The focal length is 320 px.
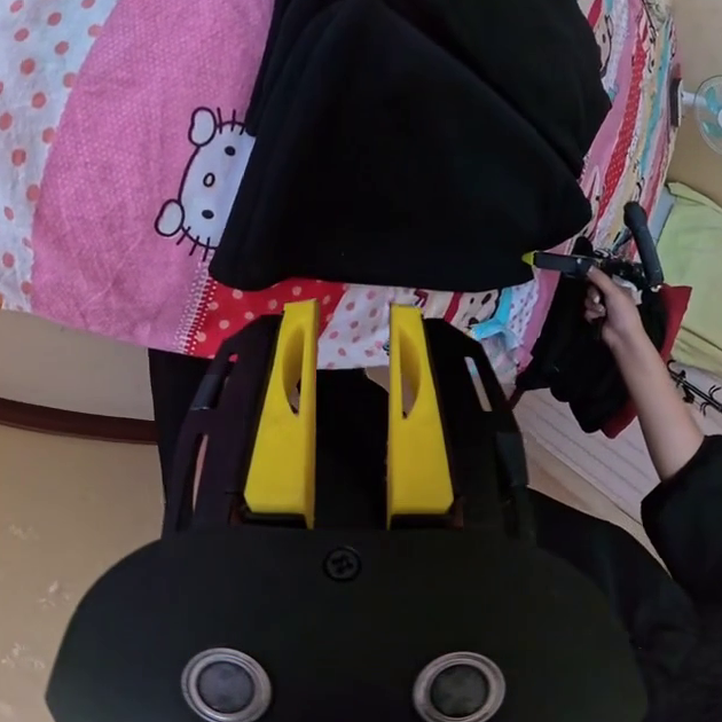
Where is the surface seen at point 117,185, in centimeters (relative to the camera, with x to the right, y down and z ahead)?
(-14.2, -9.6, 13.5)

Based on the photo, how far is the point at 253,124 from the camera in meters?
0.155

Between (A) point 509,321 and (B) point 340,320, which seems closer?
(B) point 340,320

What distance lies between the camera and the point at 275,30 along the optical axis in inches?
4.90

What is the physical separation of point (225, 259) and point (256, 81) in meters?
0.115

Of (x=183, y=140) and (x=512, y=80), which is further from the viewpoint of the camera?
(x=512, y=80)

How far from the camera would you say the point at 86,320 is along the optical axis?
0.180 meters

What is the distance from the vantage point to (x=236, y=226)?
16.8 centimetres

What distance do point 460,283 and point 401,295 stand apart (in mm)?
71

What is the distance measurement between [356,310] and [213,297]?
13.0 centimetres

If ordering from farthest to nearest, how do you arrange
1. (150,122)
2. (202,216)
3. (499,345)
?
1. (499,345)
2. (202,216)
3. (150,122)

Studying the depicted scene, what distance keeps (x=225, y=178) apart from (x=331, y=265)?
9.7 centimetres

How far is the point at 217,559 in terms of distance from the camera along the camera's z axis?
0.051 m

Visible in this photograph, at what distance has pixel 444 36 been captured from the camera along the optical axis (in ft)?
0.527

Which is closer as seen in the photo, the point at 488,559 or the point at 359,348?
the point at 488,559

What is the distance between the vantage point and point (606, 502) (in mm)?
2219

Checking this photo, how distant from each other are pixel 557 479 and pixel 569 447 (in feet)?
0.990

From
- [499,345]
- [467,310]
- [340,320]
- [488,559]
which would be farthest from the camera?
[499,345]

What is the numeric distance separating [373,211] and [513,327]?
0.411 metres

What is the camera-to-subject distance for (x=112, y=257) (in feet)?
0.526

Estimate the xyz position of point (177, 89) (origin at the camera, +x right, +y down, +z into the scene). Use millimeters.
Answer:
(-107, -150, 123)

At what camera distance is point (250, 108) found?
151 mm

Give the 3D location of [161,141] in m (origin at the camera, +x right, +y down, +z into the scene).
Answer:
(-0.116, -0.121, 0.135)
